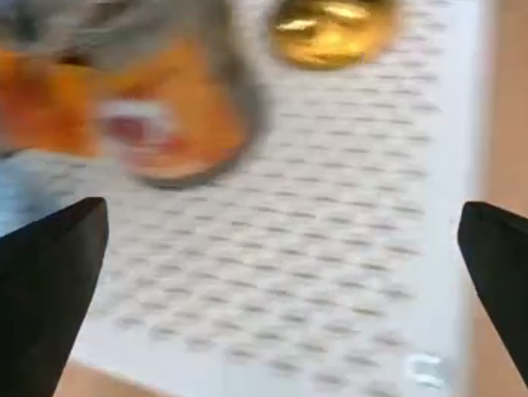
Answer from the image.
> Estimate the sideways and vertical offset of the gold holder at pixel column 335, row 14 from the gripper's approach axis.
Move 4 centimeters to the right and 3 centimeters up.
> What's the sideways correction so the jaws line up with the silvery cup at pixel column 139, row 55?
Estimate: 4 centimeters to the left.
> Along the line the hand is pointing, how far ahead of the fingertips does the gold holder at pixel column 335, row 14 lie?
Something like 15 centimeters.
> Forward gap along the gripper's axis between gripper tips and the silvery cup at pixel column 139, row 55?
6 centimeters from the fingertips.
